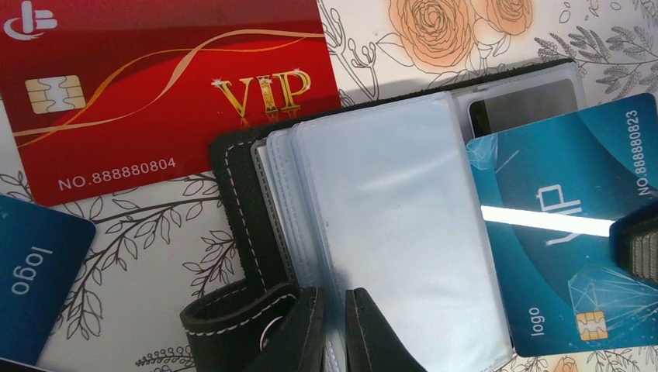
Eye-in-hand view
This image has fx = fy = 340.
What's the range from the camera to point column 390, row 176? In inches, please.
3.9 inches

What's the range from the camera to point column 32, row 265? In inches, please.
3.1 inches

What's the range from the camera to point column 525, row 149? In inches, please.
4.2 inches

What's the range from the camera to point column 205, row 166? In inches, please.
3.7 inches

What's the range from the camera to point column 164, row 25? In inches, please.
3.6 inches

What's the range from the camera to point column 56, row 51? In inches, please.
3.2 inches

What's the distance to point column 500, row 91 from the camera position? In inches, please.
5.0 inches

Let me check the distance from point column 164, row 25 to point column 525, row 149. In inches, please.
4.5 inches

